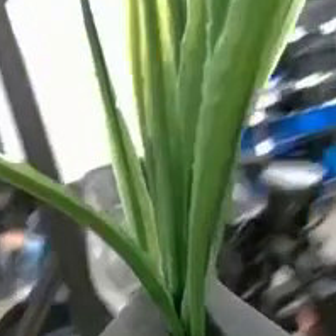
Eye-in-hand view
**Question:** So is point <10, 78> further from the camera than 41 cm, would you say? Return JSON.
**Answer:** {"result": true}

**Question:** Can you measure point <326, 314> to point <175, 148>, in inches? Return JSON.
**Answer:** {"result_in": 23.0}

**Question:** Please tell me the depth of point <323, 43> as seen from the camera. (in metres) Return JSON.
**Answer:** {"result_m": 4.972}

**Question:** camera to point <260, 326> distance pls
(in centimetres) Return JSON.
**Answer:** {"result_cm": 8.1}

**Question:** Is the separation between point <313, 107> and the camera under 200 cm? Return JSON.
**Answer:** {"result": false}

